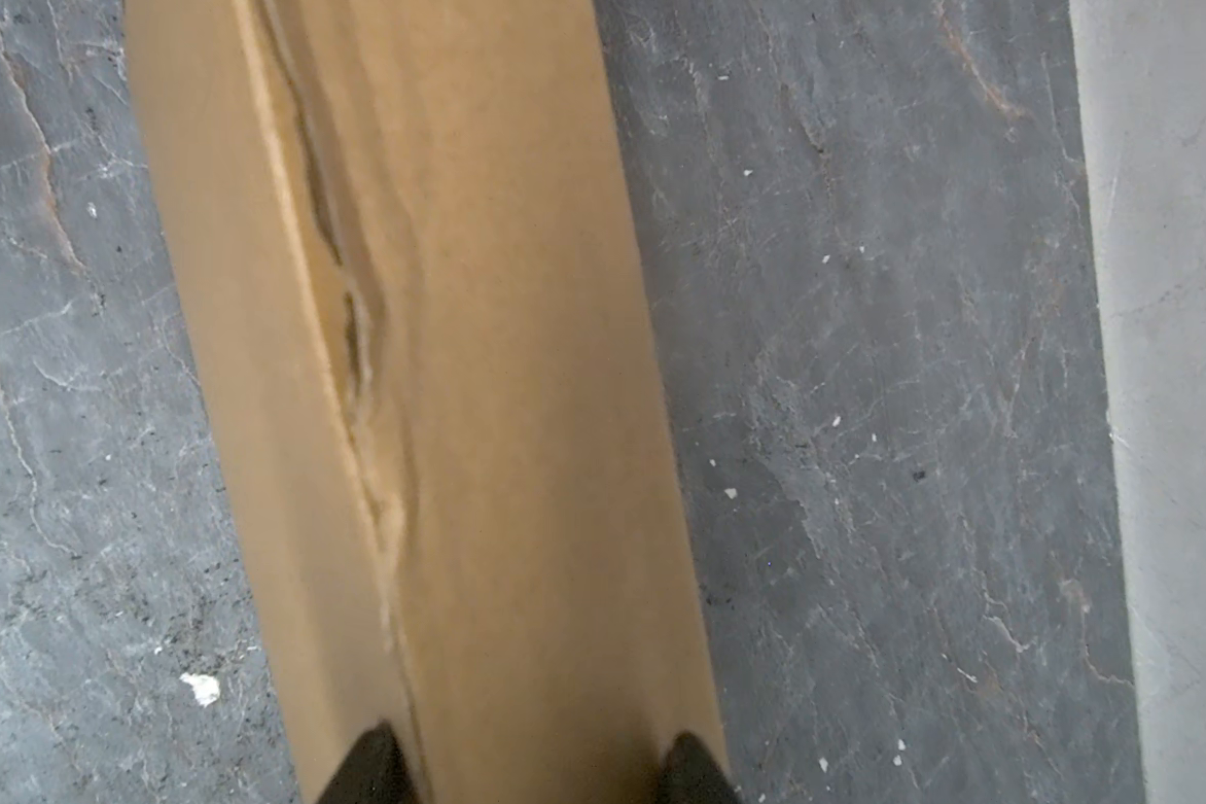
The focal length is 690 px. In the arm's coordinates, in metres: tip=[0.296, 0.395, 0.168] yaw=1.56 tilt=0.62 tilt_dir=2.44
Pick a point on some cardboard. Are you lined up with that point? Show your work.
Cardboard: pixel (380, 134)
Going straight down, the gripper lands at: (521, 768)
Error right in the image ≈ -0.023 m
Error up in the image ≈ 0.074 m
Image right, in the arm's axes = (cos(yaw), sin(yaw)) = (cos(1.56), sin(1.56)) = (0.011, 1.000)
Image up, in the arm's axes = (-sin(yaw), cos(yaw)) = (-1.000, 0.011)
Move = error right × image right + error up × image up = -0.023 × (0.011, 1.000) + 0.074 × (-1.000, 0.011) = (-0.074, -0.022) m
Goal = tip + move = (0.296, 0.395) + (-0.074, -0.022) = (0.222, 0.373) m
Length of the move = √((-0.074)² + (-0.022)²) = 0.077 m
Lined up (within 0.02 m)? 0.077 ≥ 0.02, so no
